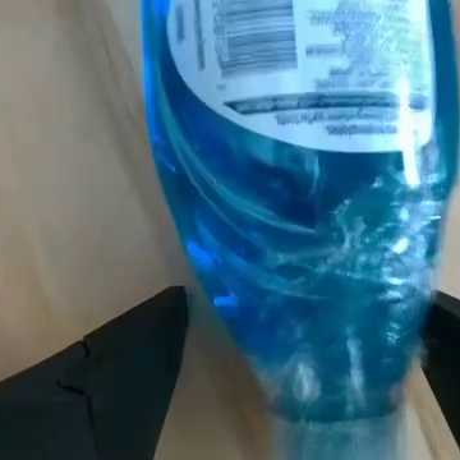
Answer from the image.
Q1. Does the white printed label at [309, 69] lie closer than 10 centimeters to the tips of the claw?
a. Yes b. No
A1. a

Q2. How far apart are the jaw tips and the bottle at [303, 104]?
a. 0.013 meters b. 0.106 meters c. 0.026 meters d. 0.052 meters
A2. d

